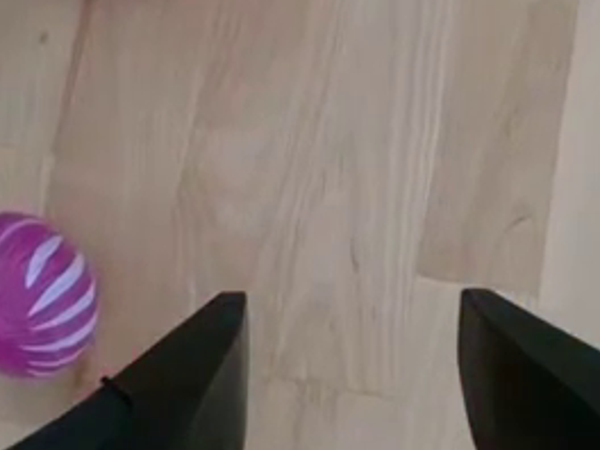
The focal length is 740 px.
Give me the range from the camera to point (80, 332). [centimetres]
Around 23.2 centimeters.
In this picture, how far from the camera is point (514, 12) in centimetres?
Around 29.2 centimeters.
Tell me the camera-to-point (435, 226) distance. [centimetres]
Around 28.2 centimeters.
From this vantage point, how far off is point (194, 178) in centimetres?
Around 27.4 centimeters.
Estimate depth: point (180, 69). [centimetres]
Around 27.7 centimeters.
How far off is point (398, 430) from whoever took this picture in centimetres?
Around 27.5 centimeters.
